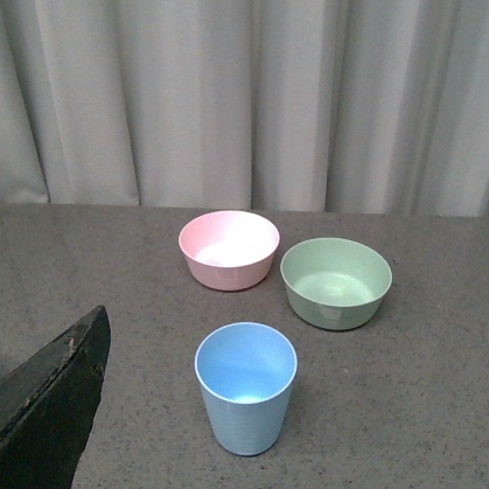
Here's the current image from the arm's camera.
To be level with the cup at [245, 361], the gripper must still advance 20.3 cm.
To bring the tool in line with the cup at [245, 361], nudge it left.
